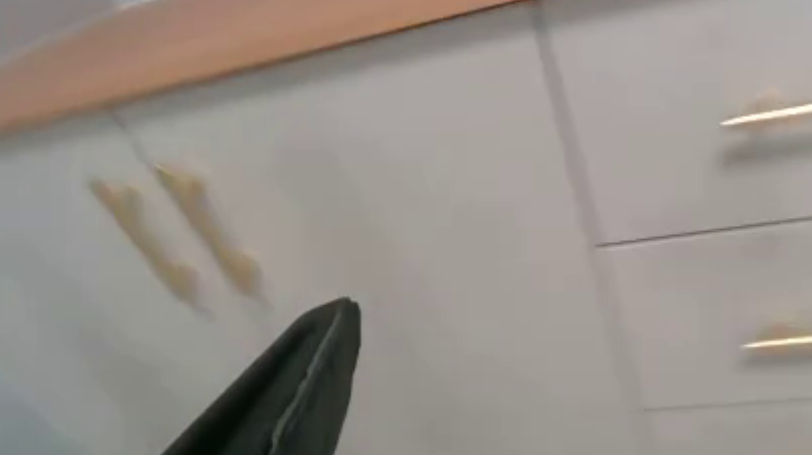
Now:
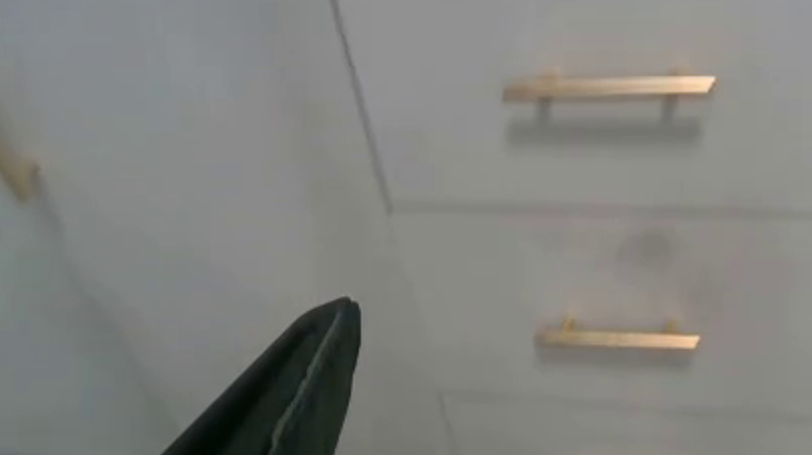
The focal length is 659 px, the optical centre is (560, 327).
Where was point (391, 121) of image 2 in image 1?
[611, 166]
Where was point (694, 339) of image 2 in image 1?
out of view
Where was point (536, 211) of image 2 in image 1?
[750, 228]
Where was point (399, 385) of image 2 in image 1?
[601, 410]
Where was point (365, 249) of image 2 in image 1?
[578, 288]
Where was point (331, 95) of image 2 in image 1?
[554, 152]
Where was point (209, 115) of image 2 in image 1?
[431, 188]
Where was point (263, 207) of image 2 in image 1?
[478, 264]
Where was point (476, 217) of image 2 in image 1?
[689, 242]
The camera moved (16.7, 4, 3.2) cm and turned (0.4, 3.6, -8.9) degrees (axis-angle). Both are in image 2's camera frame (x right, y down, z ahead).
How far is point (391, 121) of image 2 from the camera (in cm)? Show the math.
Same point in image 1: (611, 166)
Lens distortion: small
With the camera's turn undone = (611, 166) rotated by (-0.4, -3.6, 8.9) degrees = (593, 178)
Parallax in x = 593 − 391 = 202 px
Pixels from centre = 593 − 560 = 33 px
Depth = (focal length × move right − pixels from centre × move ahead) ÷ parallax = (659 × 16.7 − 33 × 3.2) ÷ 202 = (11005.3 − 105.6) ÷ 202 = 10899.7 ÷ 202 = 54.0 cm
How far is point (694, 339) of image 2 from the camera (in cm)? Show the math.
Same point in image 1: out of view, so can't triangulate
Depth ≈ 62.7 cm
